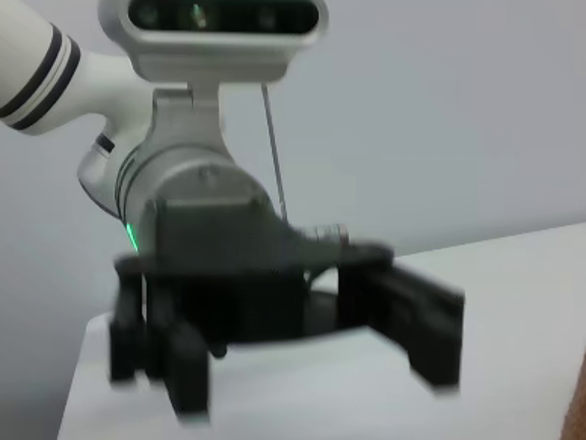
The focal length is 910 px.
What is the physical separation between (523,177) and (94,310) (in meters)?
0.41

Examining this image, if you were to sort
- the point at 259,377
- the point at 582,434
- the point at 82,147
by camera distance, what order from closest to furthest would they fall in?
the point at 582,434 < the point at 259,377 < the point at 82,147

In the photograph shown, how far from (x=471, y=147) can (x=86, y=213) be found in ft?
1.17

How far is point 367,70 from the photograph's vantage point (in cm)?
82.6

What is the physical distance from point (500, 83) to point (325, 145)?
0.564 ft

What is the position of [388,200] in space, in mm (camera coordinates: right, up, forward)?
(90, 18, 852)

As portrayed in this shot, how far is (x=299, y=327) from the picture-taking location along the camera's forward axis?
0.37m

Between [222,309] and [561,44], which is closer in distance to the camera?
[222,309]

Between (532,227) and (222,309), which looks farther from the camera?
(532,227)

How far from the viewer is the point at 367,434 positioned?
0.50 m

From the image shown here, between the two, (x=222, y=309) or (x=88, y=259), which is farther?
(x=88, y=259)

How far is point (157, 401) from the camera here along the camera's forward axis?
0.58 meters

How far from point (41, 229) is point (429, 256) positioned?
0.34m

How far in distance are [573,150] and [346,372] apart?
15.59 inches

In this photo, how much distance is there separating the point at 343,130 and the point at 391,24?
0.10 m

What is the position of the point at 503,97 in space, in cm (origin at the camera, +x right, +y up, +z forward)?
(19.5, 11.3, 84.6)

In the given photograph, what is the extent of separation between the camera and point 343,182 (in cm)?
84.4

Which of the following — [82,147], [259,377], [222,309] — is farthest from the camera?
[82,147]

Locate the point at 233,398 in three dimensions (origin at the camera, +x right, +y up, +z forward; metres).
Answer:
(-0.037, -0.111, 0.572)

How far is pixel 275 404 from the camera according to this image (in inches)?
21.78

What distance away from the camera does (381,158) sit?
2.766 ft

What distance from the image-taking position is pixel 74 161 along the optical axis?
0.79 m

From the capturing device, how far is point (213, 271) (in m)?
0.36
